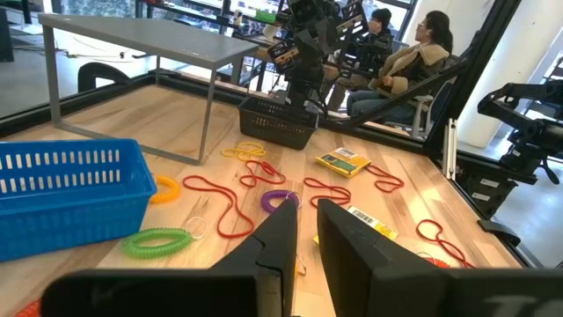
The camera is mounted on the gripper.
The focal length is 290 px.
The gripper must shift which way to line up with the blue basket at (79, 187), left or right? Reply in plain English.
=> The side of the gripper that the blue basket at (79, 187) is on is the left.
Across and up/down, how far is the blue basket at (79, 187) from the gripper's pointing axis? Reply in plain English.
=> The in-plane displacement from the gripper axis to the blue basket at (79, 187) amounts to 23.7 cm left and 8.0 cm down.
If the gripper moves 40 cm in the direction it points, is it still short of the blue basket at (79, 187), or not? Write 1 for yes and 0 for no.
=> 0
